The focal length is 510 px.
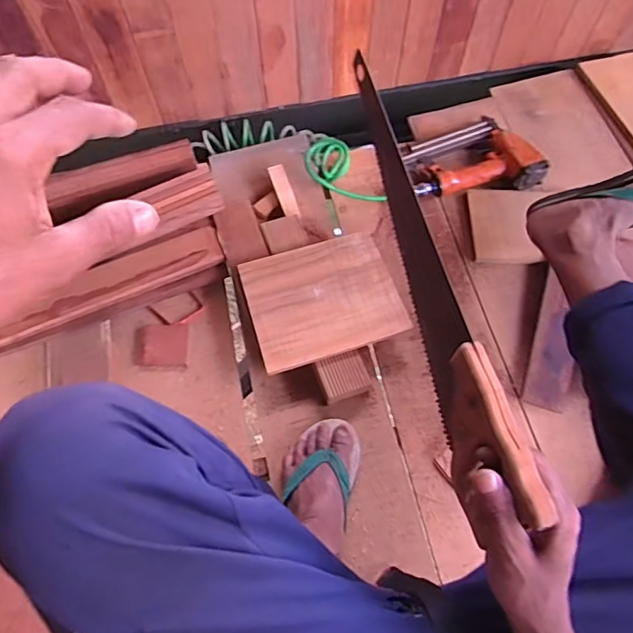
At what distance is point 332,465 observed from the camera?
678 millimetres

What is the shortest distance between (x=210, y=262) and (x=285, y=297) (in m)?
0.141

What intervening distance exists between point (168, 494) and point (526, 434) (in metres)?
0.573

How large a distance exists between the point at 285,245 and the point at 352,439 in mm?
328

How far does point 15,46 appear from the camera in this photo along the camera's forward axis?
0.788m

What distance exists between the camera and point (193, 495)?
0.349 metres

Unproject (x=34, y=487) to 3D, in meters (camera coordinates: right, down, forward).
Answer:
(-0.165, 0.100, 0.297)

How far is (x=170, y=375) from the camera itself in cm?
78.4

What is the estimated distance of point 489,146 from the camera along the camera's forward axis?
0.915 m

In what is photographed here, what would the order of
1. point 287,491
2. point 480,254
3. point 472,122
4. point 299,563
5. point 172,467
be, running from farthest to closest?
point 472,122
point 480,254
point 287,491
point 299,563
point 172,467

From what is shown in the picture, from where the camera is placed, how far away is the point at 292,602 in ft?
1.249

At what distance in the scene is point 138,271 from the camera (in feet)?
2.681

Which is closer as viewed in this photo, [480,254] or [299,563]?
[299,563]

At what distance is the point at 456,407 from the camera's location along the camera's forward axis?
434 millimetres

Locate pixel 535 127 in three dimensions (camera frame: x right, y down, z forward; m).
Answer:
(0.424, -0.366, 0.983)

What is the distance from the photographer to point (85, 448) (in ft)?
1.035

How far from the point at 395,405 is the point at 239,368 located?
24.7 centimetres

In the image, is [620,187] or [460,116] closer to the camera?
[620,187]

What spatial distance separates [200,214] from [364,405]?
1.318ft

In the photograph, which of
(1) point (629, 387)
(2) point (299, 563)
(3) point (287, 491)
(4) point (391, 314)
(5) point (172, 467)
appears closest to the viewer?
(5) point (172, 467)

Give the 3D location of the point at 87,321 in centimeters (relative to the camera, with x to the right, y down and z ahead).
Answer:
(-37.1, 0.7, 82.5)

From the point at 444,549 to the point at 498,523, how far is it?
35.7 cm

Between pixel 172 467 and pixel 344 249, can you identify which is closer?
pixel 172 467
